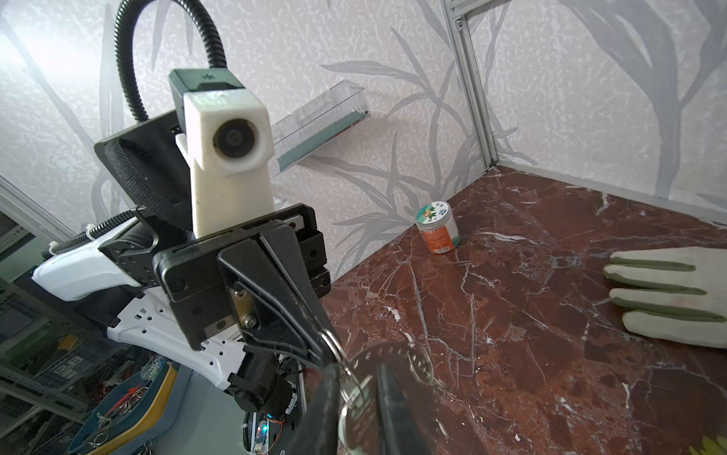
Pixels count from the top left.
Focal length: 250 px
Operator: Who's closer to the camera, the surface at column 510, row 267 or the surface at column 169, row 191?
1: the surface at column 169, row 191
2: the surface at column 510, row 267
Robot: 1
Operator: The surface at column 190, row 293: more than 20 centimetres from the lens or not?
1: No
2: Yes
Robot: 1
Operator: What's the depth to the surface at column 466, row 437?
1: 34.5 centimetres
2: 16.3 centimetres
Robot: 1
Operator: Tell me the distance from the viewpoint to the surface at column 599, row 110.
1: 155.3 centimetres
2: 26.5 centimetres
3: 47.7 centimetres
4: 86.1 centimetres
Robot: 3
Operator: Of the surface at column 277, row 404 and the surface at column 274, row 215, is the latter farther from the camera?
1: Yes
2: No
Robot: 2
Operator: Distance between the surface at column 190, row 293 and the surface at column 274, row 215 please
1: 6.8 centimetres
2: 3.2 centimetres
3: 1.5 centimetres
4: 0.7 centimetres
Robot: 1
